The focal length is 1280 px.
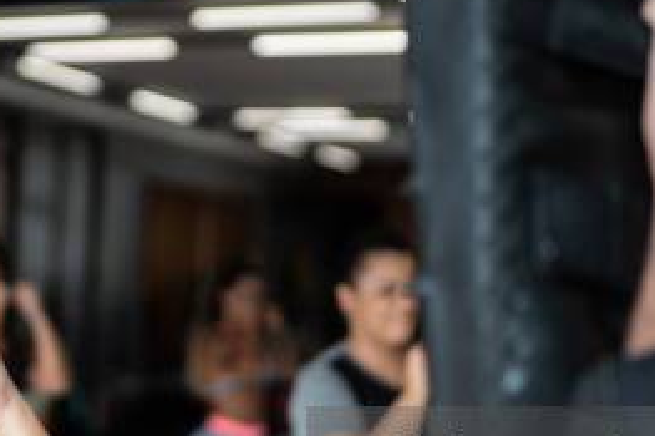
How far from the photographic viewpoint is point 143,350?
40.0 feet

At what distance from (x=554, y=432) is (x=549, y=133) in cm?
10

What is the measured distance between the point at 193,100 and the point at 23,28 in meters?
3.50

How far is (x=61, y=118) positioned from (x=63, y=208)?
81 cm

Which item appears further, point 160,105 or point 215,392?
point 160,105

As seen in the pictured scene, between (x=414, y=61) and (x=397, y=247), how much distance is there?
9.75 ft

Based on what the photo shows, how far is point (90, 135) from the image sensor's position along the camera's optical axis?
1120 cm

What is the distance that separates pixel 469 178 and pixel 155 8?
692 centimetres

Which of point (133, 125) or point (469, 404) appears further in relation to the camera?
point (133, 125)

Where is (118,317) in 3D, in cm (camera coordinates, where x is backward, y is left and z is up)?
(-1186, 195, -93)

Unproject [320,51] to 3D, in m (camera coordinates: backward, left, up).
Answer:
(-8.66, 0.06, 1.10)

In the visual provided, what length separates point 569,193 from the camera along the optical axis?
439 millimetres

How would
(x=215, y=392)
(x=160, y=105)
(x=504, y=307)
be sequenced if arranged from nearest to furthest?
(x=504, y=307), (x=215, y=392), (x=160, y=105)

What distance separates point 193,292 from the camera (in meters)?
13.4

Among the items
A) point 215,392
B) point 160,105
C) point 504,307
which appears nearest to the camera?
point 504,307

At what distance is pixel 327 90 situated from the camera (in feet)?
34.4

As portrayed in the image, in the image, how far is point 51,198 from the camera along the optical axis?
10595 mm

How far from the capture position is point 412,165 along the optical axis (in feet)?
1.55

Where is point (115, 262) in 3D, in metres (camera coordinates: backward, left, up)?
(-11.94, 1.99, -0.42)

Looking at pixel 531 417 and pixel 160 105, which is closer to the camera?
pixel 531 417

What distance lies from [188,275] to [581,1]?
13.0 meters

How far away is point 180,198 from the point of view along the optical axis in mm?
13276

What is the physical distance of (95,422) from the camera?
33.7ft
